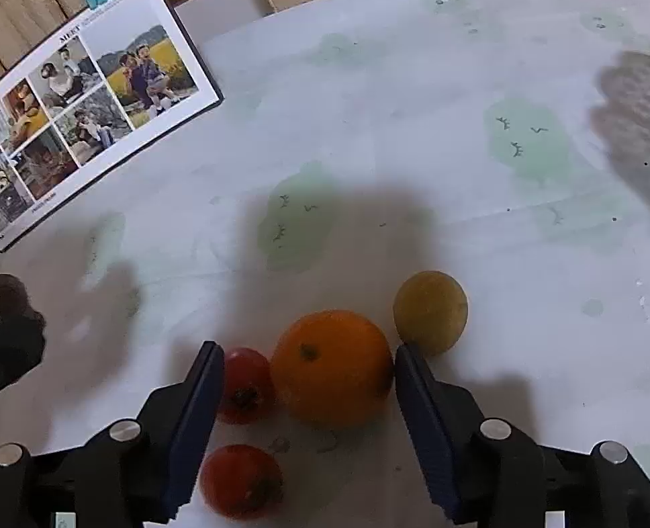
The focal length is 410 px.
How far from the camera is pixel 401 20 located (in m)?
0.306

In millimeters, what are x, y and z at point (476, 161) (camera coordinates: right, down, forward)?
(72, -48, 183)

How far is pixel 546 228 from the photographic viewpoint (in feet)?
0.484

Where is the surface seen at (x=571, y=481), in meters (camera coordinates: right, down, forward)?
(0.050, 0.045, 0.064)

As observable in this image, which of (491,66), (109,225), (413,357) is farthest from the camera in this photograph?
(109,225)

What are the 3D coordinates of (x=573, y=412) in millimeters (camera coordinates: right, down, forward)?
(78, 47, 106)

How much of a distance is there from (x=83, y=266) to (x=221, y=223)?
4.67 inches

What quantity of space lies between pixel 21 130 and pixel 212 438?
341mm

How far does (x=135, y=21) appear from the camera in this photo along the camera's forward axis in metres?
0.277

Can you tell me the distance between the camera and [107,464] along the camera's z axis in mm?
64

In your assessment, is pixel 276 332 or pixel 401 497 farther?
pixel 276 332

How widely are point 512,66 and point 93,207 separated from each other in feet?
1.085

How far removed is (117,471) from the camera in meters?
0.063

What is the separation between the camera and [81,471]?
6.0cm

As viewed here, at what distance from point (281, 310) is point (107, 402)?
0.099 m

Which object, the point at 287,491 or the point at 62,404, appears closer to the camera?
the point at 287,491

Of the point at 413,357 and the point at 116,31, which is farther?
the point at 116,31

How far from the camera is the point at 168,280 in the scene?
21.0 centimetres

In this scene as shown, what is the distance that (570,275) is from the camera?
0.434 feet

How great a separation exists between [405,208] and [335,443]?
0.343 ft

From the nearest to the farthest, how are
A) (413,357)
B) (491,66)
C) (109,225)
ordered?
(413,357), (491,66), (109,225)

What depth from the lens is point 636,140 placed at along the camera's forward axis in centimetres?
15.3

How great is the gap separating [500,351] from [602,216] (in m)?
0.073
